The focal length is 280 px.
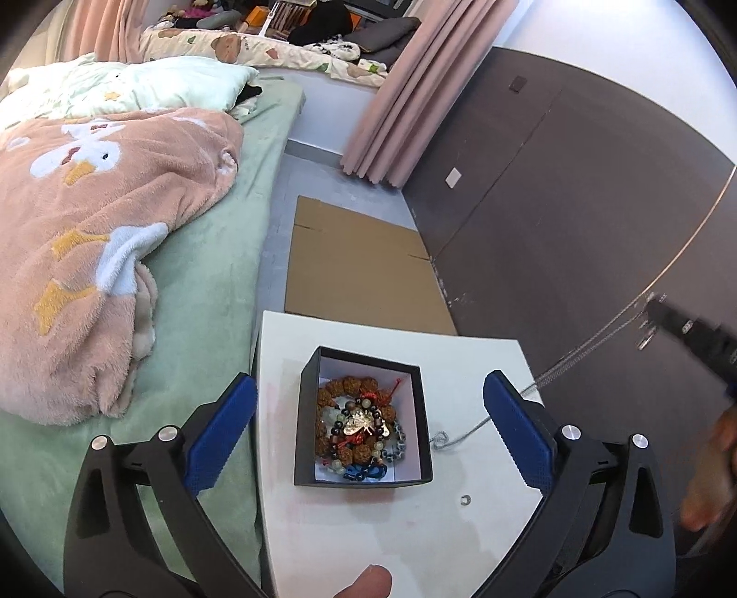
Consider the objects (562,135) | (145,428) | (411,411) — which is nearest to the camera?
(145,428)

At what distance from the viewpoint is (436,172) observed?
58.12 inches

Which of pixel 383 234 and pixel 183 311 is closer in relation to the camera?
pixel 183 311

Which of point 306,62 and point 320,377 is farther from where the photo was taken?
point 306,62

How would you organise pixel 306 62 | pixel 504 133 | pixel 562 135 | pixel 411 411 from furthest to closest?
1. pixel 306 62
2. pixel 504 133
3. pixel 562 135
4. pixel 411 411

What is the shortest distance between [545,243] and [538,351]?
1.178ft

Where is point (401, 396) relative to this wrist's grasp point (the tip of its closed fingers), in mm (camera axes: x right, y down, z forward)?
(35, 68, 143)

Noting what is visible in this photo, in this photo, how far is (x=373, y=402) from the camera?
25.8cm

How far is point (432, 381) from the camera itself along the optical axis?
1.134ft

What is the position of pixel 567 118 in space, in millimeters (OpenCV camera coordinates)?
(752, -665, 708)

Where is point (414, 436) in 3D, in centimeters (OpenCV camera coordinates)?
(4.4, 13.3, 24.1)

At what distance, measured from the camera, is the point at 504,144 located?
1.015 meters

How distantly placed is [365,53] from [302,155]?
2.564 ft

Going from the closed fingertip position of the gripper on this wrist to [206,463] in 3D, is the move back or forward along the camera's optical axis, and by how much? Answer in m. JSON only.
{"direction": "back", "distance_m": 0.069}

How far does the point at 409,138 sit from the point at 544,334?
130.8cm

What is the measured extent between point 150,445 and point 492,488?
1.208 ft

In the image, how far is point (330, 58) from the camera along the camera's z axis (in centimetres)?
112.7

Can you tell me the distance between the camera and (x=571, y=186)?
717 millimetres

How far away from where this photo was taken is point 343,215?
1344mm

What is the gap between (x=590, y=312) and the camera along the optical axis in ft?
2.053

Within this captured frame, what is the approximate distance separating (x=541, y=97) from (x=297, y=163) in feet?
4.449

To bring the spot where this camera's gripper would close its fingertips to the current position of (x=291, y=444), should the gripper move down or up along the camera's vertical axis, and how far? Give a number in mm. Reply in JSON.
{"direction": "down", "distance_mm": 101}

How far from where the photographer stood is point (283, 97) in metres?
0.875

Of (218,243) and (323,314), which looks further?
(323,314)

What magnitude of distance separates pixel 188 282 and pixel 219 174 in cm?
22.5

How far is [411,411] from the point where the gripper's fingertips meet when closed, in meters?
0.153

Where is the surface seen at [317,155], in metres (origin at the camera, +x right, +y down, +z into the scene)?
(-0.311, -0.860, 1.572)
